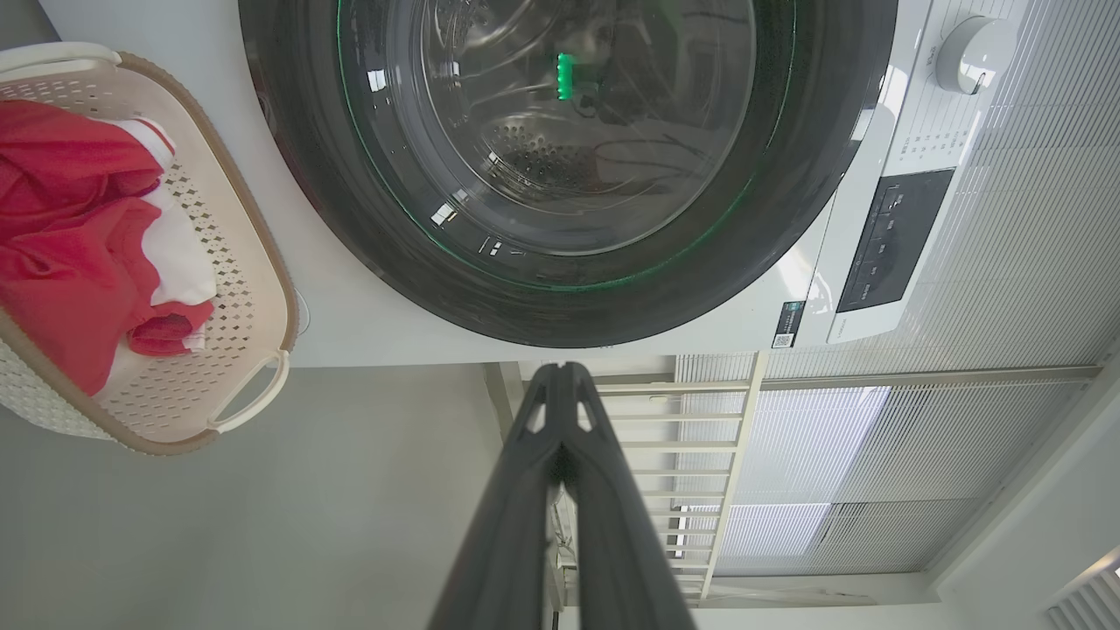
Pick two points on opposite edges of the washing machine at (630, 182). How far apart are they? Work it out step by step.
Actual size ≈ 60.9 cm
Opposite edges: (298, 182), (955, 182)
Apparent size = 955 − 298 = 657 px
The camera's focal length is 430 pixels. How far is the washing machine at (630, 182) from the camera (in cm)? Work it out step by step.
Distance from the camera = focal length × actual size ÷ apparent size = 430 × 60.9 ÷ 657 = 39.9 cm
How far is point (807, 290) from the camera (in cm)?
45.7
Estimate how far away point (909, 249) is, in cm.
43.6
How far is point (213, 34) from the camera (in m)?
0.336
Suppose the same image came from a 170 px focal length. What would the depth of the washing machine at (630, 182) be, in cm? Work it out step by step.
Distance from the camera = focal length × actual size ÷ apparent size = 170 × 60.9 ÷ 657 = 15.8 cm
